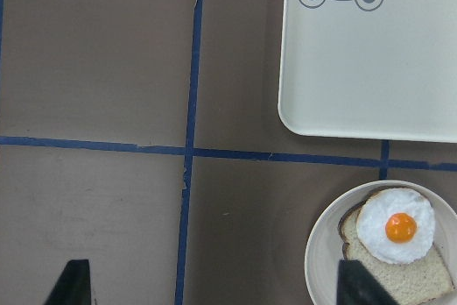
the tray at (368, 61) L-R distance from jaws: 21.9 cm to the right
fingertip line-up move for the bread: 27.1 cm to the right, then 16.5 cm down
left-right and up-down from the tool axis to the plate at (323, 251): 16.4 cm to the right, then 13.4 cm down
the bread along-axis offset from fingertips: 30.5 cm
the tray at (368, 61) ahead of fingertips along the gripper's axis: 34.7 cm
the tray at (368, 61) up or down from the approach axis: up
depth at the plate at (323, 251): 49.6 cm
